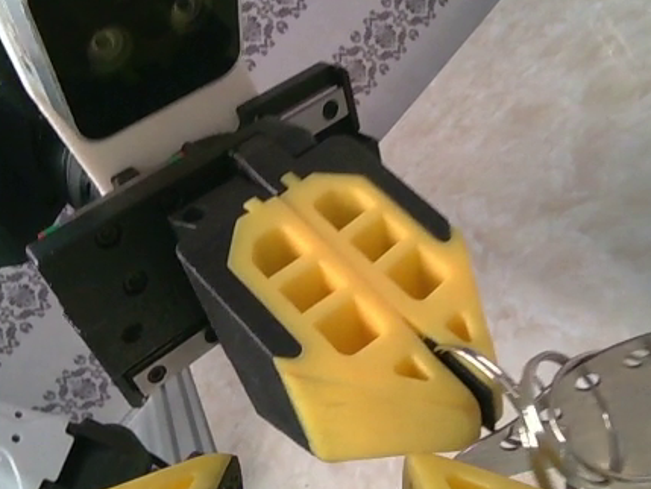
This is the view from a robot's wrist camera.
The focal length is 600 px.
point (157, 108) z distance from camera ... 13.7 cm
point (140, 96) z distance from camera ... 13.1 cm
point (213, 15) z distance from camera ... 12.9 cm
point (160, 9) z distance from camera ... 11.9 cm
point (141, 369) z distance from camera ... 15.8 cm
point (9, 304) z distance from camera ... 69.3 cm
